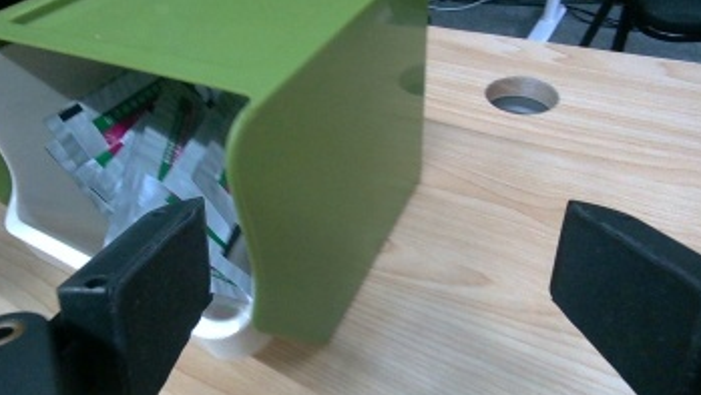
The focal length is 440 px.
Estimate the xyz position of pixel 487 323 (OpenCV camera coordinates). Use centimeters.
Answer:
(6.1, 5.7, 19.7)

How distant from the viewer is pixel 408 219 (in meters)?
0.244

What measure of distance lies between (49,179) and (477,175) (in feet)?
0.730

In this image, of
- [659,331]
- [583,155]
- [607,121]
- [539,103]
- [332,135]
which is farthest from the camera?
[539,103]

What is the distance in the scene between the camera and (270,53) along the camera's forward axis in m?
0.126

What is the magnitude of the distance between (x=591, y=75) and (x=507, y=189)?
0.147m

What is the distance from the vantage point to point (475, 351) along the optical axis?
0.617ft

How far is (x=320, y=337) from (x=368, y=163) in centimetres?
7.6

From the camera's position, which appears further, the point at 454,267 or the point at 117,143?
the point at 454,267

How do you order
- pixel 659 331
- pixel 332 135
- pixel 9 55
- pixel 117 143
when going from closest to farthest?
pixel 659 331
pixel 332 135
pixel 9 55
pixel 117 143

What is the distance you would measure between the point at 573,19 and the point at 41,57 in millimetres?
1927

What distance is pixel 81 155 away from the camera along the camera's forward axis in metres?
0.187

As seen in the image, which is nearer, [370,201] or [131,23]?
[131,23]

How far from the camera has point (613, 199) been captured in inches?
9.57

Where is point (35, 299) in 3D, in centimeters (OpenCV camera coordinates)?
(-16.7, 5.4, 22.3)

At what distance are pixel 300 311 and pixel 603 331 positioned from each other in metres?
0.100

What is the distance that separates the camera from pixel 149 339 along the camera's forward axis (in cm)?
6.9

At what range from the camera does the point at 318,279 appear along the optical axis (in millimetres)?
164

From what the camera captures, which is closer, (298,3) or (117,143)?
(298,3)

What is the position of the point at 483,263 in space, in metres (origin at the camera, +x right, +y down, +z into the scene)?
(0.066, 0.033, 0.220)

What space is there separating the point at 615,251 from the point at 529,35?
180.9 centimetres

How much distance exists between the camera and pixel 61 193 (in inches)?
7.59

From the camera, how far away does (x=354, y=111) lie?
0.503 feet
